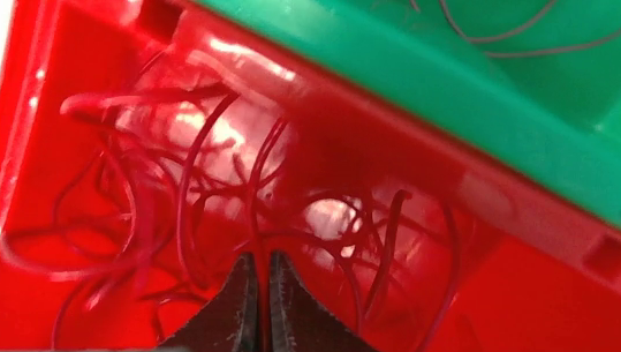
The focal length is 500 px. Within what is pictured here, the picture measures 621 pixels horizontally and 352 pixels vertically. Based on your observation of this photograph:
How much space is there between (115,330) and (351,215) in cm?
9.0

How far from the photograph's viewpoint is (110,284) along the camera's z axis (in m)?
0.160

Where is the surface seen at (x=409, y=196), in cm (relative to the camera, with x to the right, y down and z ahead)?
(3.1, 0.7, 16.1)

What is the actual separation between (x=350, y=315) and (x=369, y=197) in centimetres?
4.2

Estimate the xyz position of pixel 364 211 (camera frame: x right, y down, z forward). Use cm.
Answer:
(1.7, 1.2, 16.3)

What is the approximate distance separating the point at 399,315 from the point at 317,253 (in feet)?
0.116

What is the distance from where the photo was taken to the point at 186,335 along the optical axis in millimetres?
83

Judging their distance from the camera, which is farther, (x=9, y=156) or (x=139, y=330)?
(x=139, y=330)

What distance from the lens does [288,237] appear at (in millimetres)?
166

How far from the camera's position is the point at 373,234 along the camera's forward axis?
0.540ft

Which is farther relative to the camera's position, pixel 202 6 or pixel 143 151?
pixel 143 151

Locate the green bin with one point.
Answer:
(471,73)

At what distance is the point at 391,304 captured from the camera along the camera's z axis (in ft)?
0.555

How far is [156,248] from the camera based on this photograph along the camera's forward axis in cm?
16.2

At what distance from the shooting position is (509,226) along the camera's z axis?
0.093 metres

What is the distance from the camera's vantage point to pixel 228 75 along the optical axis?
0.289 feet

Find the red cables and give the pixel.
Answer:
(184, 191)

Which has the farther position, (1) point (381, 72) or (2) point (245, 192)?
(2) point (245, 192)
